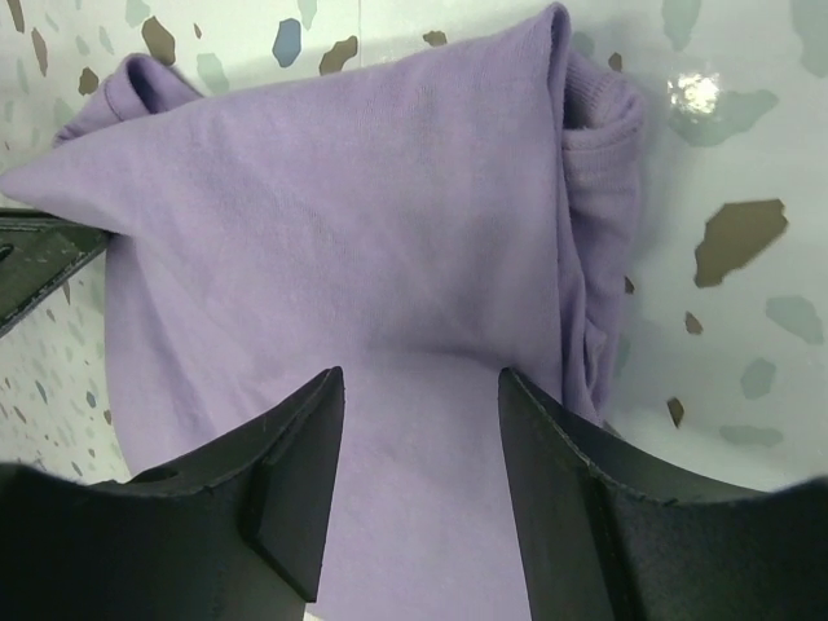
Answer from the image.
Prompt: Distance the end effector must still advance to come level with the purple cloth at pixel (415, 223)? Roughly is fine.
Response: 3cm.

